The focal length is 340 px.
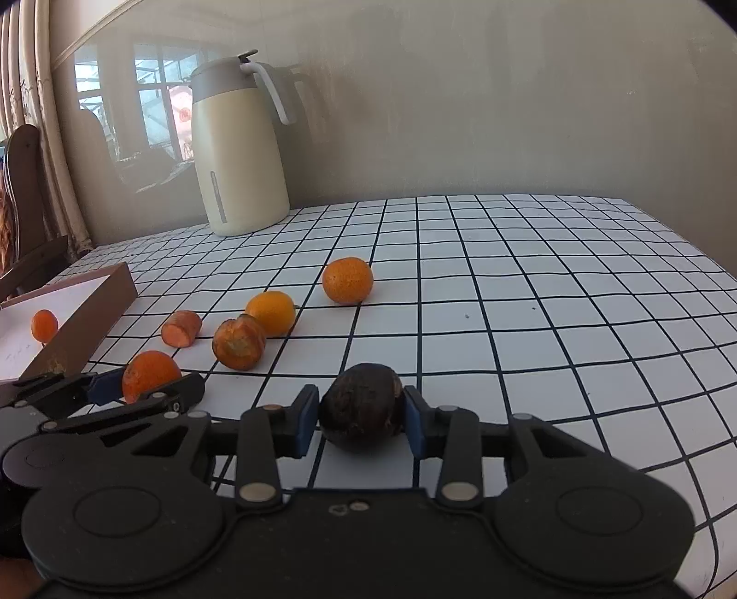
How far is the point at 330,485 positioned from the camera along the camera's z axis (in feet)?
0.459

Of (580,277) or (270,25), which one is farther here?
(270,25)

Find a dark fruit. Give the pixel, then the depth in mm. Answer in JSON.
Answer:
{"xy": [361, 407], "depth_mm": 126}

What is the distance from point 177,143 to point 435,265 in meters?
0.567

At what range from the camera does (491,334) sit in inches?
8.48

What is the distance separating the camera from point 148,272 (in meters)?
0.425

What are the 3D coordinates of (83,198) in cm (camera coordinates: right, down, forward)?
(-71.2, -29.4, 63.3)

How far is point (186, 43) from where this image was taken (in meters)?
0.432

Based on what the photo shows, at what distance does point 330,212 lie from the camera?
508 millimetres

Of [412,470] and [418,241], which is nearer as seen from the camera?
[412,470]

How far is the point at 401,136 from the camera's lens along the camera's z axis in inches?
19.56

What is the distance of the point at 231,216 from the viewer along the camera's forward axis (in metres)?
0.459

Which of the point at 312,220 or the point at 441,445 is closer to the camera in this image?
the point at 441,445

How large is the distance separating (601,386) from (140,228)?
84.7 centimetres

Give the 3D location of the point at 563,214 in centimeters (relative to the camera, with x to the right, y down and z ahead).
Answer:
(27.5, -13.2, 39.4)

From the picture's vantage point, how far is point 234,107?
39.2cm

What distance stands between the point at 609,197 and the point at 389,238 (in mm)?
440

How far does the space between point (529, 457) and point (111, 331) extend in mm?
378
